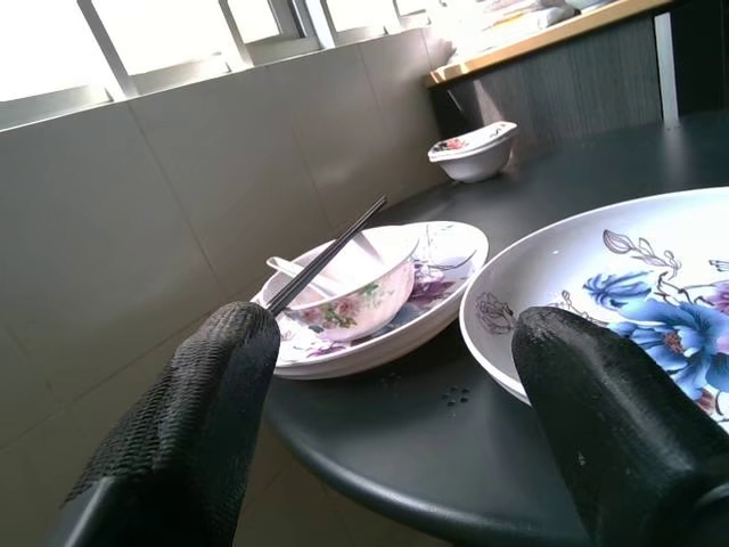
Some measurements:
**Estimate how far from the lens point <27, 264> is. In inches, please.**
Roughly 16.6 in from the viewpoint.

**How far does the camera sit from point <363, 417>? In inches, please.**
Roughly 11.2 in from the viewpoint.

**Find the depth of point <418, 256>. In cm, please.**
That's 43.7 cm.

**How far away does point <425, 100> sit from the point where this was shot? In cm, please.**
Roughly 88.1 cm from the viewpoint.

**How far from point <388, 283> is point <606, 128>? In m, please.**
It comes to 0.592 m.

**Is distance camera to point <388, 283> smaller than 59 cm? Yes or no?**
Yes

